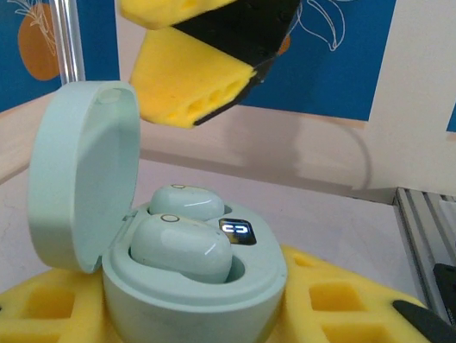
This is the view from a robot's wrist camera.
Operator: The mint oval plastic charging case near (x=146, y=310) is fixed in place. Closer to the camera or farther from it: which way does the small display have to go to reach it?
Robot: closer
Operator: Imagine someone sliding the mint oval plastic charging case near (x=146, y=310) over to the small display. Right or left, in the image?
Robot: right
